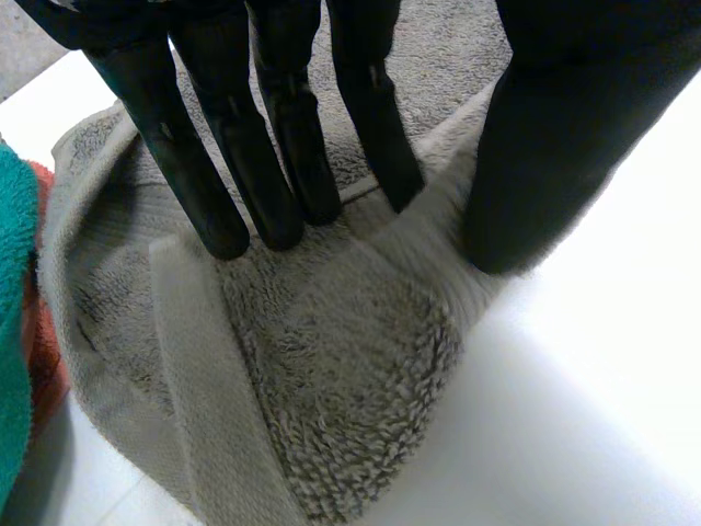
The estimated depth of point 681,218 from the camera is 0.195 metres.
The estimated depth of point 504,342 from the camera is 0.186 metres.
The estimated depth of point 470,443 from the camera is 0.172 metres.
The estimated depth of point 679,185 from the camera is 0.202 metres.
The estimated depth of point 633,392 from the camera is 0.169 metres.
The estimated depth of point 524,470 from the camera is 0.164 metres.
